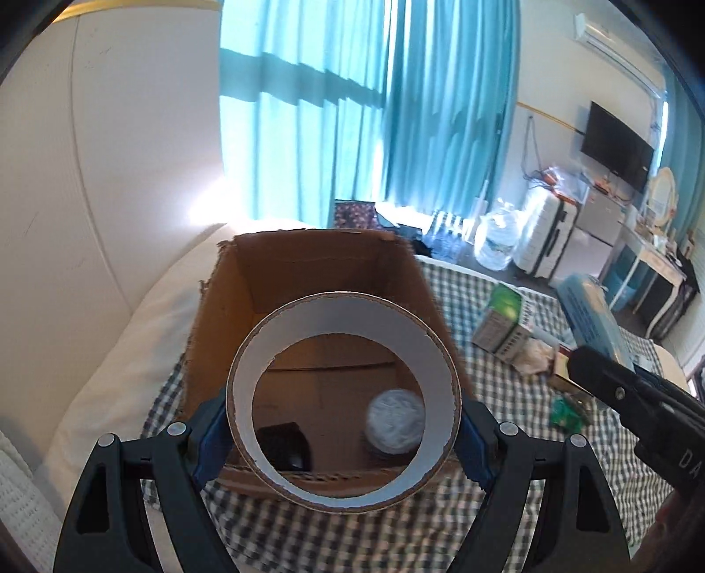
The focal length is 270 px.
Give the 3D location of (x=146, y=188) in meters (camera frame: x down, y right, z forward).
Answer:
(-0.184, -0.317, 0.328)

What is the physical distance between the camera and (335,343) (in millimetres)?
363

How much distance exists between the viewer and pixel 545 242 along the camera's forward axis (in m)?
1.312

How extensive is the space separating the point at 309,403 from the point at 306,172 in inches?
35.74

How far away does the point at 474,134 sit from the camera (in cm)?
145.4

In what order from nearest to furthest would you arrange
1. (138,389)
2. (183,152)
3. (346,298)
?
(346,298) → (138,389) → (183,152)

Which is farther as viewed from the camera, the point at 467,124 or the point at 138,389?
the point at 467,124

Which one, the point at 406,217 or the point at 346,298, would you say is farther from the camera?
the point at 406,217

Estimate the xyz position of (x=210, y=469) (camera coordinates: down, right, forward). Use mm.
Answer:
(52, -41, 65)

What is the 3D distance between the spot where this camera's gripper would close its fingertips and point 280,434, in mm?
166

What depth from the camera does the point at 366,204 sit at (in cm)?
161.6

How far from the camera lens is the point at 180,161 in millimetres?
376

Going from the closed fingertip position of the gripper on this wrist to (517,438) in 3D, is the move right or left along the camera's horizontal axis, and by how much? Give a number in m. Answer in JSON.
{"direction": "right", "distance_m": 0.056}

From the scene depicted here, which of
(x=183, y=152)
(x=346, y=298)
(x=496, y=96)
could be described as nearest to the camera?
(x=346, y=298)

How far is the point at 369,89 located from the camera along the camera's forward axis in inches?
49.15

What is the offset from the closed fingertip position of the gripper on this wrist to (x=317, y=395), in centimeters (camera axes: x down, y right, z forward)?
(7.7, -3.0, 18.1)

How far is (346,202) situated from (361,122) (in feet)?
1.685

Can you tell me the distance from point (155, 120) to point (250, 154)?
44.1 centimetres

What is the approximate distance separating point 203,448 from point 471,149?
208.4cm

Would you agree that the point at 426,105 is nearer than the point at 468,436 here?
No

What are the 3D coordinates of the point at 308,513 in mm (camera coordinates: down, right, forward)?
(213, -34, 212)

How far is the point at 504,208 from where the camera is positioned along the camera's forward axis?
140.6cm

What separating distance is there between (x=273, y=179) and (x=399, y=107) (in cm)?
130.8

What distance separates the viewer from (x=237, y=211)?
29.31 inches

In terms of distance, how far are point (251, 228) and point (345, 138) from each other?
3.653 feet

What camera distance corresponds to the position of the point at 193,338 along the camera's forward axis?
0.192 metres

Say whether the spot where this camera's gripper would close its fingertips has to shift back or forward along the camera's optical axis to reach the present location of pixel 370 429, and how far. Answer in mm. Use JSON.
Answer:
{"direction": "forward", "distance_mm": 96}
